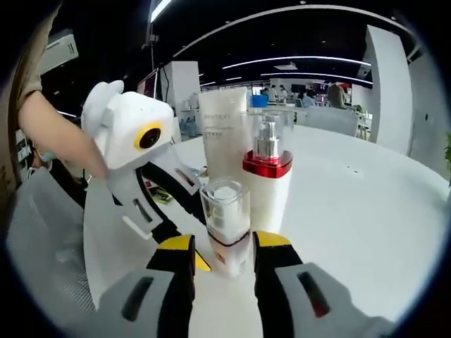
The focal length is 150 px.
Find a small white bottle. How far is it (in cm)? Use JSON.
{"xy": [226, 205], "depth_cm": 8.9}
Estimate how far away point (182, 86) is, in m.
3.689
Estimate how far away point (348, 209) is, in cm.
19.5
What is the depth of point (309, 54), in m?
2.795
